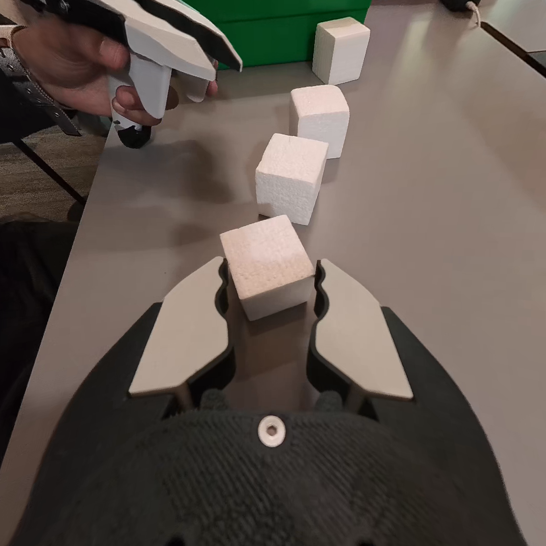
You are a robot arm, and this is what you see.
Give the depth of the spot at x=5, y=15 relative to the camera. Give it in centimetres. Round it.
19cm
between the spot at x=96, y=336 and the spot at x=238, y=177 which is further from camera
the spot at x=238, y=177
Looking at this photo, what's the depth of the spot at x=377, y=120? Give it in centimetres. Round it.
28cm
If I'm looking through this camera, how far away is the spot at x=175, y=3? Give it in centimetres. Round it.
18cm
